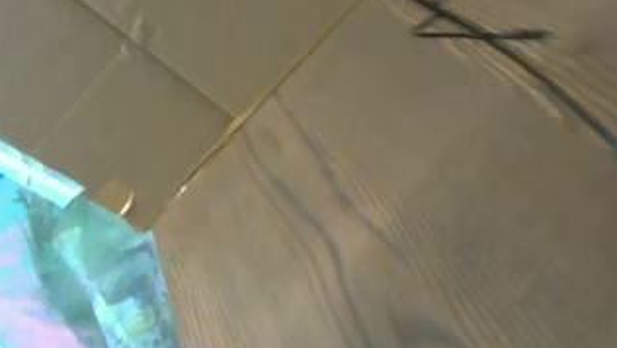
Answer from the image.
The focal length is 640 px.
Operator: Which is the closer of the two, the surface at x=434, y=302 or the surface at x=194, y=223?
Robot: the surface at x=434, y=302
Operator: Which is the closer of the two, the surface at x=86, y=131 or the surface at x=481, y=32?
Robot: the surface at x=481, y=32
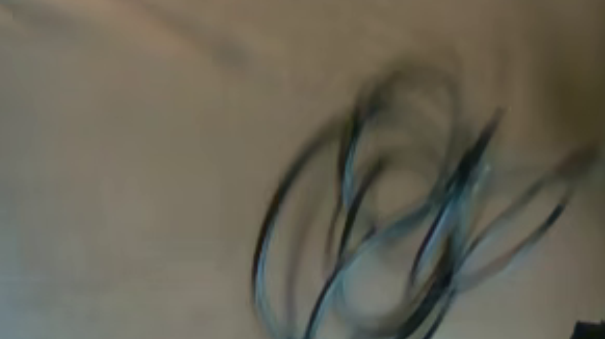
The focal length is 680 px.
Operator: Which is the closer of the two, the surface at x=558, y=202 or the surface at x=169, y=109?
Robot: the surface at x=169, y=109
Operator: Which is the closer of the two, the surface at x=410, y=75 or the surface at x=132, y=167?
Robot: the surface at x=132, y=167
